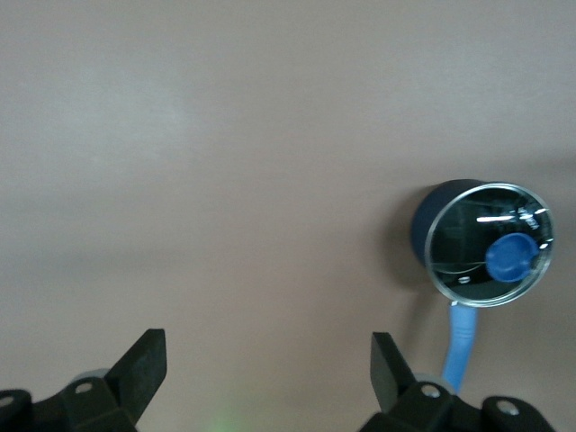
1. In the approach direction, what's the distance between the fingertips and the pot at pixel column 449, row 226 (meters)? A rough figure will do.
0.35
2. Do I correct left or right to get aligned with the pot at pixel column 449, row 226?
right
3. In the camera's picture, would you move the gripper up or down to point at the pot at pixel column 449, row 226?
up
